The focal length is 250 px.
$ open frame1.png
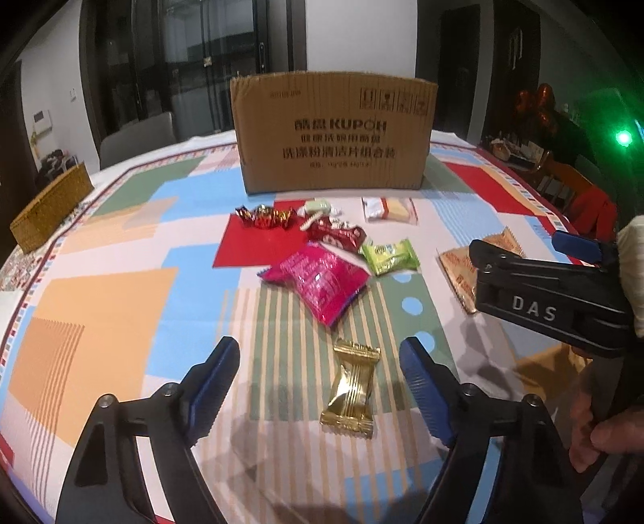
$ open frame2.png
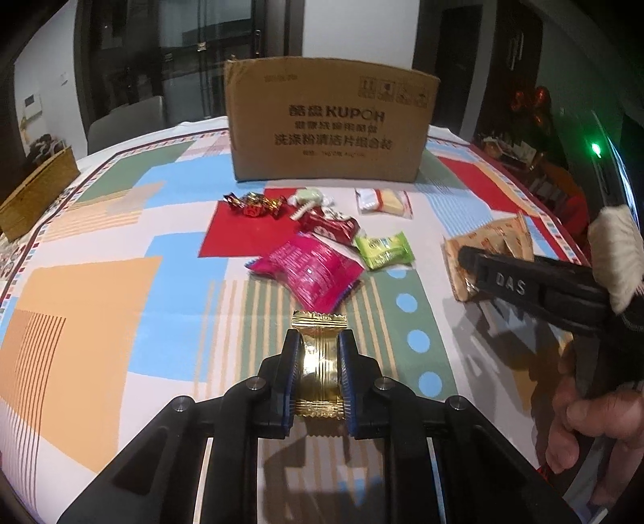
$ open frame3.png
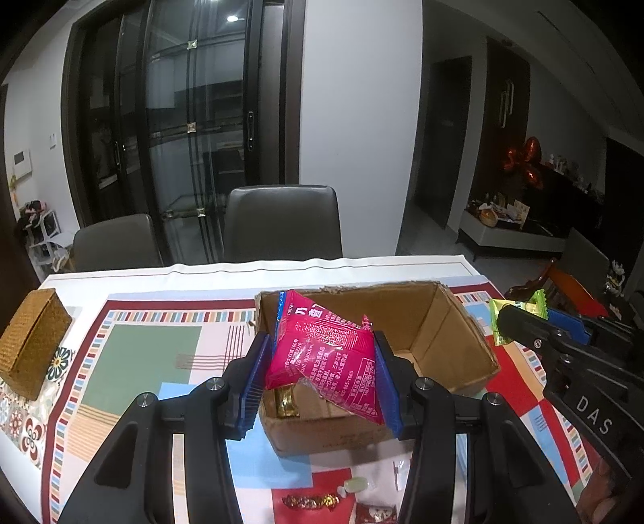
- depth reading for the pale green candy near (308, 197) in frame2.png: 9.4 inches.
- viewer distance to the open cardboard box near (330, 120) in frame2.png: 8.8 inches.
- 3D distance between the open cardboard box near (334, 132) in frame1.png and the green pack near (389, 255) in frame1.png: 6.0 inches.
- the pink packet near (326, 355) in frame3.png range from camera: 3.8 inches.
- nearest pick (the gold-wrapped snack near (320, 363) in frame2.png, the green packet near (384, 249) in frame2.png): The gold-wrapped snack.
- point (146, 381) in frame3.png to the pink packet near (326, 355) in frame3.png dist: 14.6 inches.
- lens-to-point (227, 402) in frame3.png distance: 2.8 inches.
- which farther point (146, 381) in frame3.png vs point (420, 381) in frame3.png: Point (146, 381) in frame3.png.
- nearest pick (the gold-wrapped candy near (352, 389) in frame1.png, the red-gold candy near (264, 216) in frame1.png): The gold-wrapped candy.
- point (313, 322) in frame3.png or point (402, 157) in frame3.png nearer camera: Point (313, 322) in frame3.png.
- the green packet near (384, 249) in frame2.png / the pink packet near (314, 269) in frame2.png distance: 2.7 inches.
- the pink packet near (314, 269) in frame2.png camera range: 5.9 inches.
